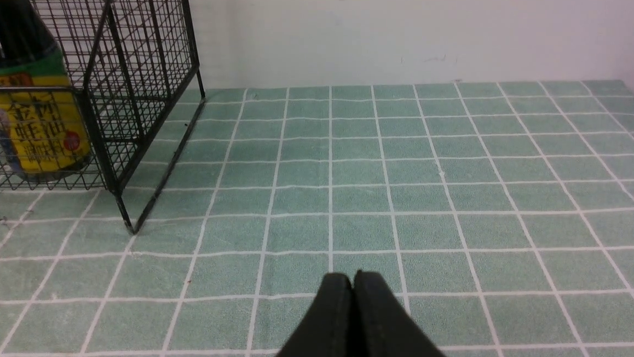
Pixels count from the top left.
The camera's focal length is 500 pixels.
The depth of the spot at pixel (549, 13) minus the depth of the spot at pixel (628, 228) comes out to 165 mm.
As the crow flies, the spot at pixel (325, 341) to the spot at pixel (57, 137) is 351 mm.
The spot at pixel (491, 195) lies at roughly 401 mm from the camera.
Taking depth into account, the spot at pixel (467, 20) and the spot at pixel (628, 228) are 278 mm apart.
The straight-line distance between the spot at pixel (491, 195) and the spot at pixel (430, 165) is 62 mm.
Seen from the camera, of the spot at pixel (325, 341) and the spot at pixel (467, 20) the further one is the spot at pixel (467, 20).
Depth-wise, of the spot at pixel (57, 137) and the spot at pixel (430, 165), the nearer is the spot at pixel (57, 137).
